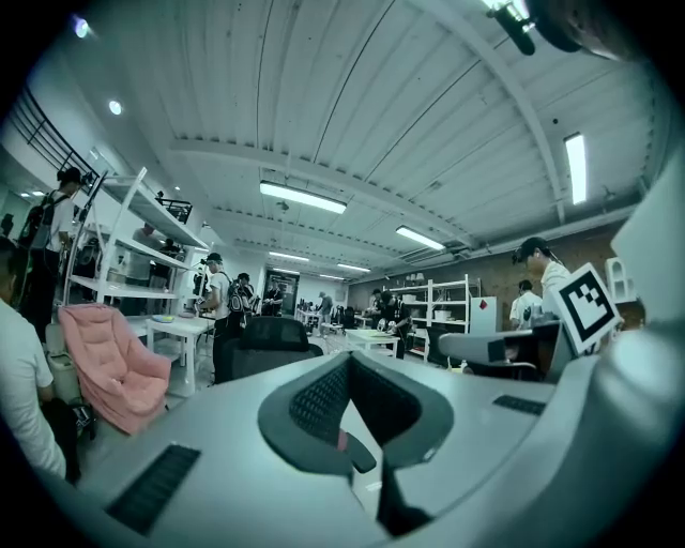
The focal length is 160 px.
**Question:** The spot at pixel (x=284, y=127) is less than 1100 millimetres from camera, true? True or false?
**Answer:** False

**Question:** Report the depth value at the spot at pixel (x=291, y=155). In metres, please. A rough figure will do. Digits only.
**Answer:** 1.76

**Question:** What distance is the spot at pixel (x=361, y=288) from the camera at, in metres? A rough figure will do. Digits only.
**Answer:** 5.08

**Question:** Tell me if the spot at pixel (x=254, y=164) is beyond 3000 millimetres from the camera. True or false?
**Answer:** False

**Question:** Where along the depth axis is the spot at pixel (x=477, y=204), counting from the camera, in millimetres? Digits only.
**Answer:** 2125

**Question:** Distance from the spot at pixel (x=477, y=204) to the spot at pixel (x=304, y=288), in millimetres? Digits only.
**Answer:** 4664

